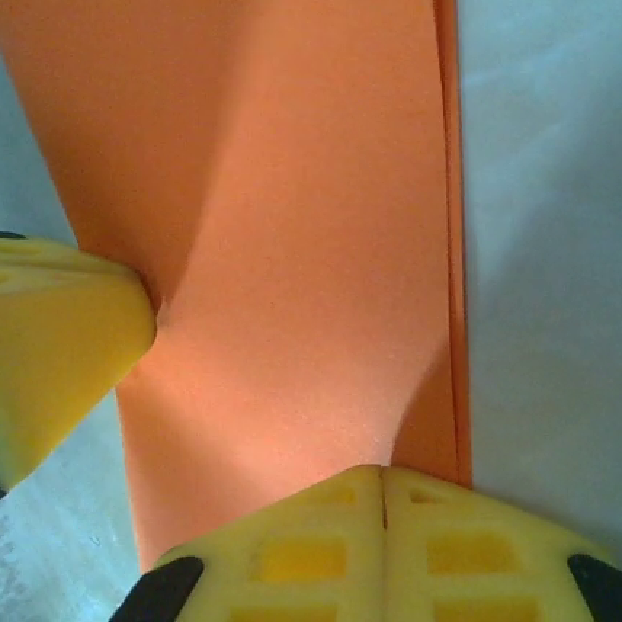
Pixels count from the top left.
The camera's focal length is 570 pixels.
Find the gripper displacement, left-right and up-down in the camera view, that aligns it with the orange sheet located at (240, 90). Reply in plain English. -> Needs 2.2 cm left and 6.0 cm up to point at the orange sheet.
